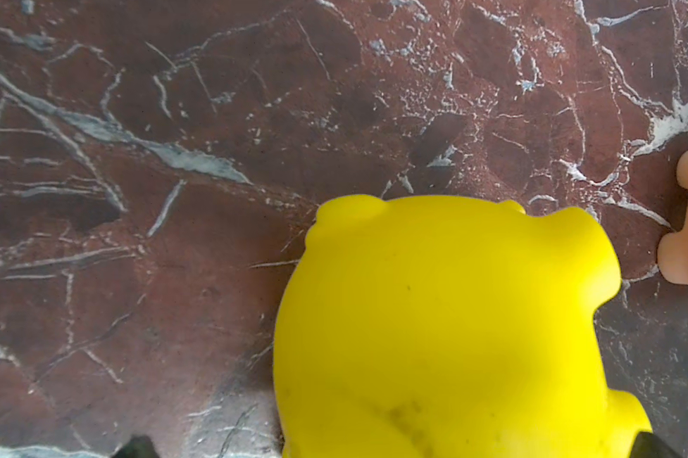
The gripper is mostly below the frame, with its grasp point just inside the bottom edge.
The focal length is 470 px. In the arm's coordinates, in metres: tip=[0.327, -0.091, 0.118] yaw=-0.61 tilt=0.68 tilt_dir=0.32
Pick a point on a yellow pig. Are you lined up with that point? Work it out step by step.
Yellow pig: at (441, 387)
Going straight down, the gripper lands at: (340, 401)
Offset right in the image ≈ 0.021 m
Offset up in the image ≈ 0.005 m
Image right, in the arm's axes = (cos(yaw), sin(yaw)) = (cos(-0.61), sin(-0.61)) = (0.820, -0.573)
Image up, in the arm's axes = (-sin(yaw), cos(yaw)) = (0.573, 0.820)
Move = offset right × image right + offset up × image up = 0.021 × (0.820, -0.573) + 0.005 × (0.573, 0.820) = (0.020, -0.008) m
Target = tip + move = (0.327, -0.091) + (0.020, -0.008) = (0.347, -0.099) m
Distance to move = √(0.020² + (-0.008)²) = 0.022 m
Lined up (within 0.02 m)? 0.022 ≥ 0.02, so no
